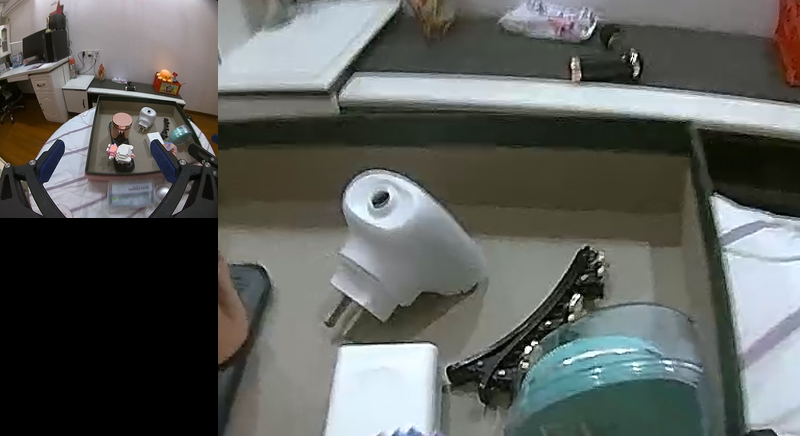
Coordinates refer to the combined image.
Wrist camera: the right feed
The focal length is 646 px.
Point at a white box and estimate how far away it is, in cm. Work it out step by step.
Location: (382, 396)
Edges: (329, 401), (441, 399)
Size in pixels = √((441 - 329)² + (401 - 399)²) = 112 px
Actual size ≈ 4.2 cm
Distance = focal length × actual size / size in pixels = 646 × 4.2 / 112 = 24.2 cm
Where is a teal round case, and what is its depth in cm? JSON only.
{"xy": [604, 400], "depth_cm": 19.5}
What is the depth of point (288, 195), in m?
0.352
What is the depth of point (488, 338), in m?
0.274
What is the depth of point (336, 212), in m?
0.347
